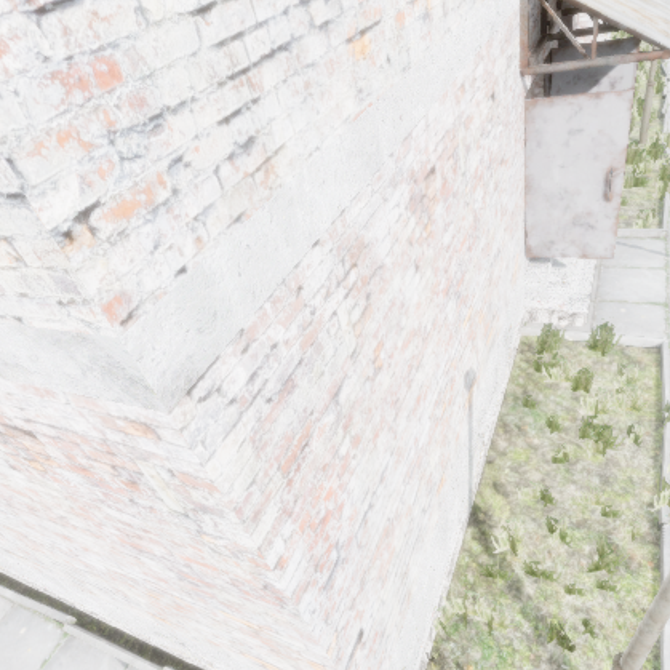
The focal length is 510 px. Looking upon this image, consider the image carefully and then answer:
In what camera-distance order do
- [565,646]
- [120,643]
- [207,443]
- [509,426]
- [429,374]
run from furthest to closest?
1. [509,426]
2. [120,643]
3. [565,646]
4. [429,374]
5. [207,443]

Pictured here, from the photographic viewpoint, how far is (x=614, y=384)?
6.53 meters

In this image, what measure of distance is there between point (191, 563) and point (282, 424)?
3.56 ft

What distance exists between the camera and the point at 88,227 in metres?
1.31

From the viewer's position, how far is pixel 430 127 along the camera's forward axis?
3.41 metres

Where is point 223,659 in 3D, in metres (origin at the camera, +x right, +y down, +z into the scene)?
(-0.94, 2.76, 4.27)

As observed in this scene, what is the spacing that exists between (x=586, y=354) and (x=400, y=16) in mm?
5912

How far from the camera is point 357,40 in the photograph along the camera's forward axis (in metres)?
2.43

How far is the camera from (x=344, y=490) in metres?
2.74

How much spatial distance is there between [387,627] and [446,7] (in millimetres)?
4306

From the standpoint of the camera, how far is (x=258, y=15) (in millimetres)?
1804

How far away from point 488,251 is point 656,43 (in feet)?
8.71

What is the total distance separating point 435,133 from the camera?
138 inches

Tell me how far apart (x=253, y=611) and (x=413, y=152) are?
283 cm

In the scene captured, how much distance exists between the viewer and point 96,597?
4816 mm

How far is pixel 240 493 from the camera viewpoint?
6.35ft

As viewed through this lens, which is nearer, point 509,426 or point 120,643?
point 120,643

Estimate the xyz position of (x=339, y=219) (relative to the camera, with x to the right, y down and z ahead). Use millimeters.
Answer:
(28, -536, 2432)

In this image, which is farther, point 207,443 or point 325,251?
point 325,251

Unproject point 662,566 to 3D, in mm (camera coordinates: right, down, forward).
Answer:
(3178, 2248, 4714)

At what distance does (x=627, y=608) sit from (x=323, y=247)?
15.5 feet

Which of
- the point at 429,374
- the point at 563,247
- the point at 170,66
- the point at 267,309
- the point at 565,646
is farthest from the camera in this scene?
the point at 563,247

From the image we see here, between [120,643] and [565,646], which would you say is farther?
[120,643]
